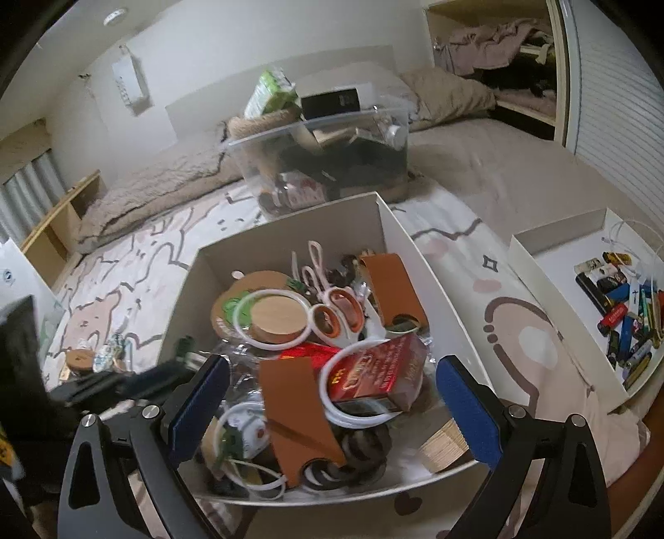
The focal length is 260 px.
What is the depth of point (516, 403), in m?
0.185
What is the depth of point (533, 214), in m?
0.371
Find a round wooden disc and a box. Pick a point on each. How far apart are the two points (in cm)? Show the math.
Round wooden disc: at (277, 317), depth ≈ 26.5 cm
Box: at (545, 255), depth ≈ 30.0 cm
Offset across the image ≈ 39.8 cm
Depth offset = 30.0 − 26.5 = 3.5 cm
Distance = √(offset across the image² + depth offset²) = √(39.8² + 3.5²) = 40.0 cm
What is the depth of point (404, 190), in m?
0.491
